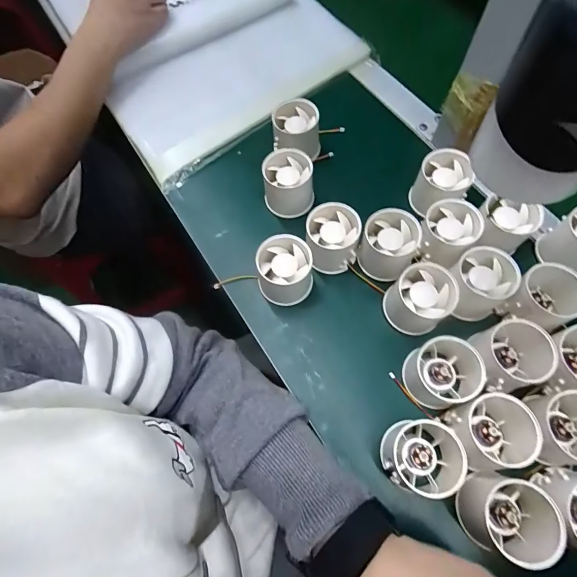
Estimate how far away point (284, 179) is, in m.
0.370
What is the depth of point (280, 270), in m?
0.332
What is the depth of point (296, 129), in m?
0.398
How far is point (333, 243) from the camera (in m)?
0.341
